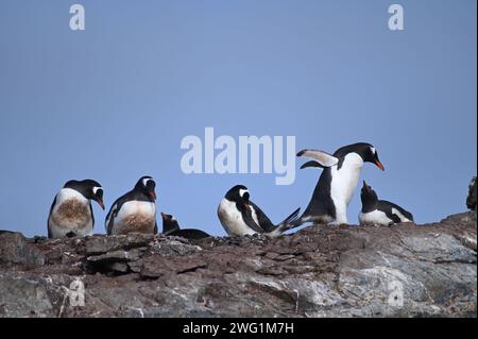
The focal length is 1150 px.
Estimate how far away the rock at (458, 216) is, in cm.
1200.8
